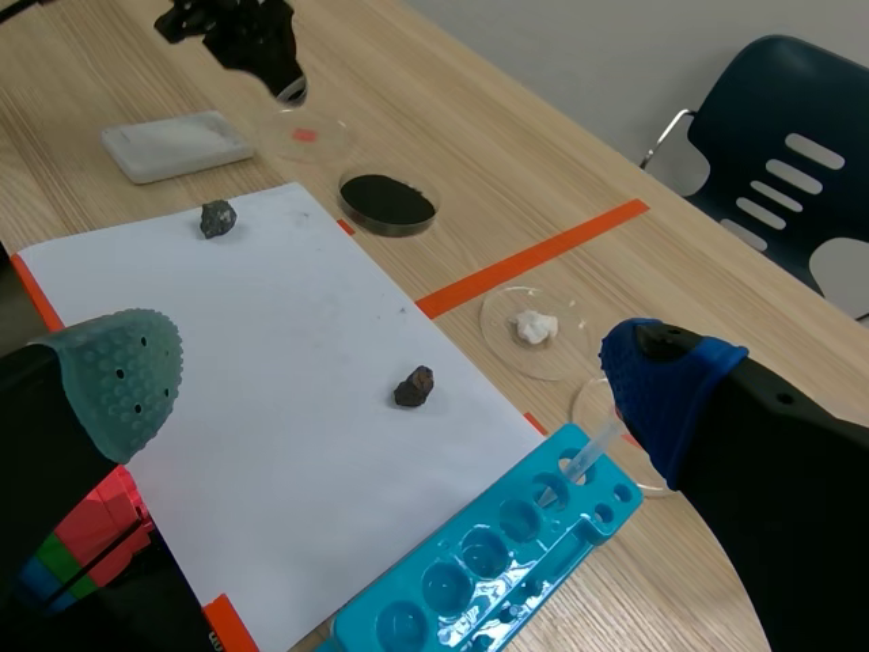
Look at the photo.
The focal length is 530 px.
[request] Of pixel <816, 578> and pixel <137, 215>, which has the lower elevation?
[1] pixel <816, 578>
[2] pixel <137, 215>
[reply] 2
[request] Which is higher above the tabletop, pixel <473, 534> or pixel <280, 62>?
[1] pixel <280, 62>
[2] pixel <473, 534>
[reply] 1
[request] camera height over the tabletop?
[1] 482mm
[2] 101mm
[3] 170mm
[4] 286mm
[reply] 4
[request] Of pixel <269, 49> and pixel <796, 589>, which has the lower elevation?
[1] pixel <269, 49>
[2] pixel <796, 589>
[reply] 1
